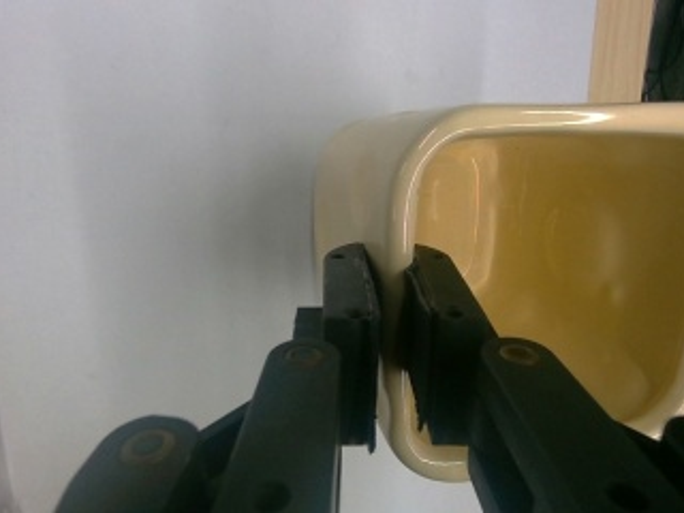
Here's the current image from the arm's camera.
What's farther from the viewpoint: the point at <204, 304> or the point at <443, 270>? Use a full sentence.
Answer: Seen from the camera, of the point at <204, 304> and the point at <443, 270> the further one is the point at <204, 304>.
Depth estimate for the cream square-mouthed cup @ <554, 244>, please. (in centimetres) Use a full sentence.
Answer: The distance between the lens and the cream square-mouthed cup @ <554, 244> is 19.0 cm.
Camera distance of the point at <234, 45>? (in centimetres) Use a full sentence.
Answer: Seen from the camera, the point at <234, 45> lies at a depth of 19.0 cm.
